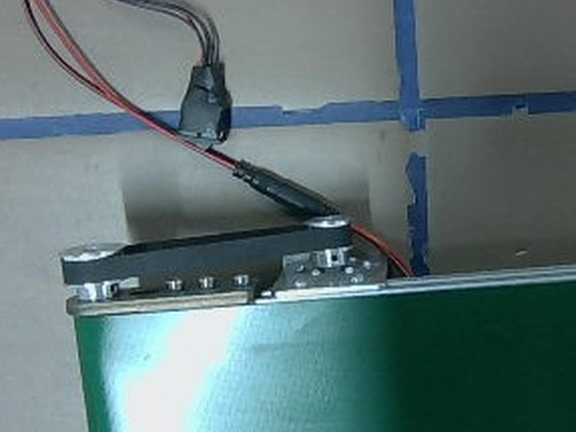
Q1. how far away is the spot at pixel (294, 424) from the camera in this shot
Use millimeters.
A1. About 403 millimeters.

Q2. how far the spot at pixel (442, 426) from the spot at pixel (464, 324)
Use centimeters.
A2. About 4.7 centimeters.

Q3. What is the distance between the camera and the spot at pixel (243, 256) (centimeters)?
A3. About 41.5 centimeters.

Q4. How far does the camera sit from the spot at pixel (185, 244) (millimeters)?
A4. About 415 millimeters.

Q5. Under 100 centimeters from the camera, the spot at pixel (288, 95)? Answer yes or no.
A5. Yes.

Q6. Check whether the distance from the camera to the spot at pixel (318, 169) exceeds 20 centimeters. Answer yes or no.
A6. Yes.

